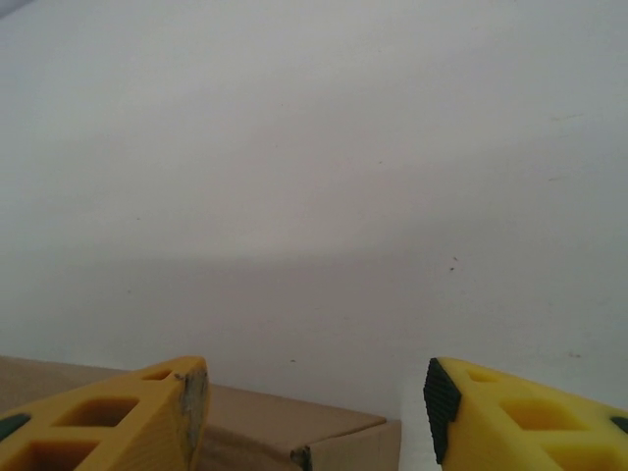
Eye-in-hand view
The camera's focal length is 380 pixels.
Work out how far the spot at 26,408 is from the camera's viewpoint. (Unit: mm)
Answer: Maybe 68 millimeters.
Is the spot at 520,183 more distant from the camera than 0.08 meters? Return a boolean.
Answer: True
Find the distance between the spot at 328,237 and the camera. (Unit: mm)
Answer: Roughly 218 millimeters.
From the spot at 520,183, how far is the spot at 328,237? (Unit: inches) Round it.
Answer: roughly 4 inches
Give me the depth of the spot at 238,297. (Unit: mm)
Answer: The depth is 228 millimeters.
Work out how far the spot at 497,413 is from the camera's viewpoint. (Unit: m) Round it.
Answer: Depth: 0.07 meters.
